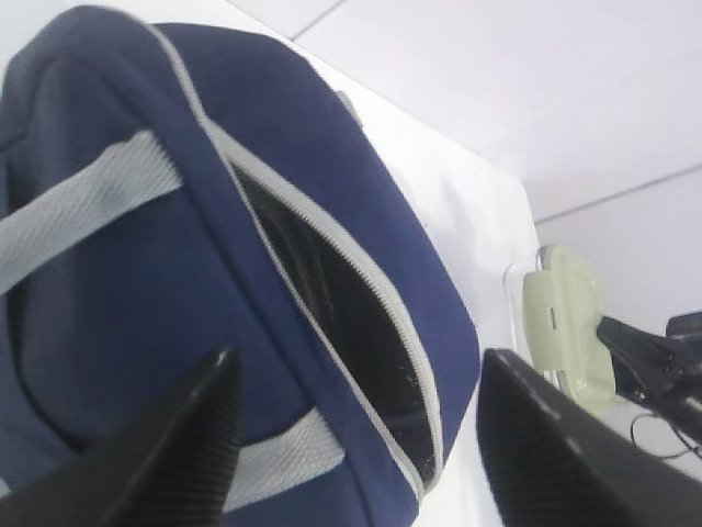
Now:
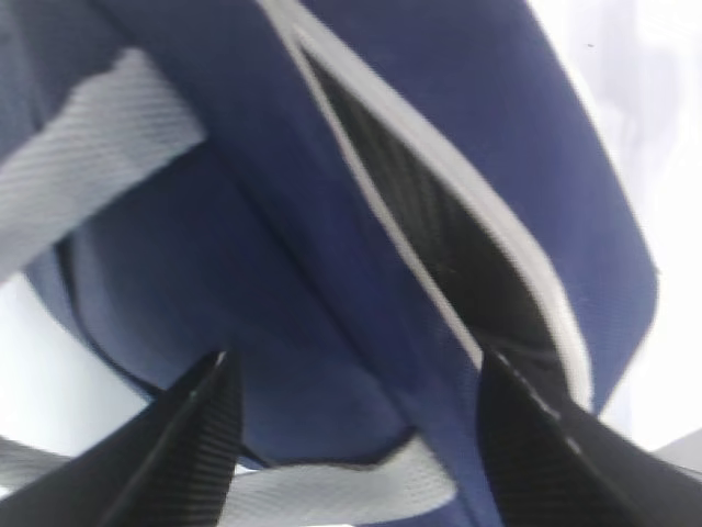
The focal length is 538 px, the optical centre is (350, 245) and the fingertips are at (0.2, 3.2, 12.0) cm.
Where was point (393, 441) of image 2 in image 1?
[295, 416]
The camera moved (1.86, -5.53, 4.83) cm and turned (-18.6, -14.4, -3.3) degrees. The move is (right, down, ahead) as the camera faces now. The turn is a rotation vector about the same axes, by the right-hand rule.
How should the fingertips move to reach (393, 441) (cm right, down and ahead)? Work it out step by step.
Match in image 1: (295, 416)
Lens distortion: small
Corrected for the turn = (295, 416) rotated by (18.6, 14.4, 3.3) degrees = (427, 236)
Parallax in y = 236 - 441 = -205 px
Pixels from centre = 236 - 245 = -9 px
Depth = (focal length * move down - pixels from centre * move ahead) / parallax = (538 * (-5.53) - (-9) * 4.83) / (-205) = (-2975.14 - (-43.47)) / (-205) = -2931.67 / (-205) = 14.3 cm
Right of the camera = (x - centre x) * depth / focal length = (393 - 350) * 14.3 / 538 = 1.1 cm
Down from the camera = (y - centre y) * depth / focal length = (441 - 245) * 14.3 / 538 = 5.2 cm
From the fingertips = (right, down, depth) - fingertips = (1.1, 5.2, 14.3) - (0.2, 3.2, 12.0) = (0.9, 2.0, 2.3) cm
Between the fingers? no
